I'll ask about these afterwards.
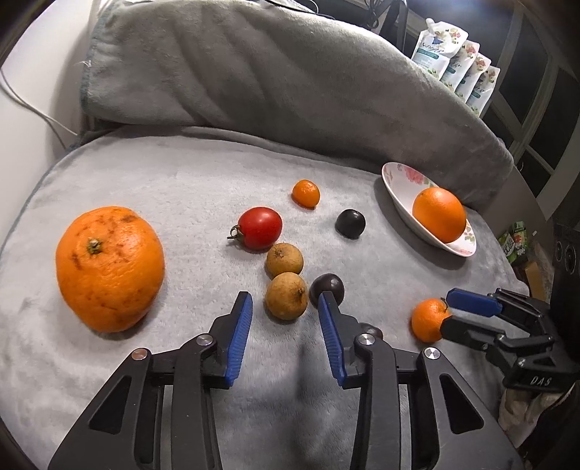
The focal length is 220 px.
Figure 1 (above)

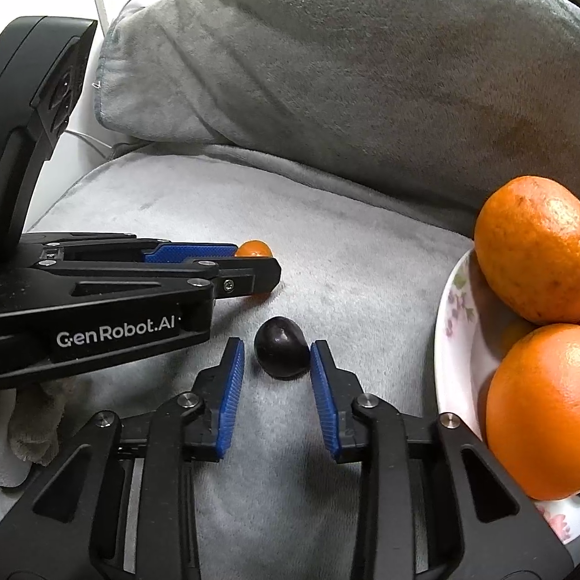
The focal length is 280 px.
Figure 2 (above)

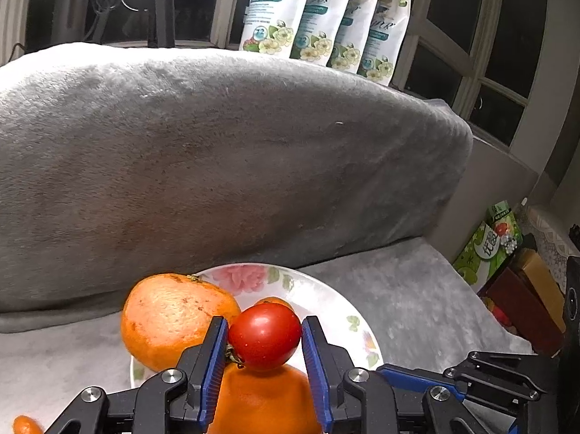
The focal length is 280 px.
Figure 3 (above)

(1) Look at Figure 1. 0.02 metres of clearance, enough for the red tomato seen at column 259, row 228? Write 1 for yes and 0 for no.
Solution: 0
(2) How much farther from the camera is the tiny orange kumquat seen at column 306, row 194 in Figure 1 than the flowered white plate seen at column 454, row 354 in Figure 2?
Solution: 0.115 metres
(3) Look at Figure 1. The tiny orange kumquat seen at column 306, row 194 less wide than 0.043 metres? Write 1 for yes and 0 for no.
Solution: 1
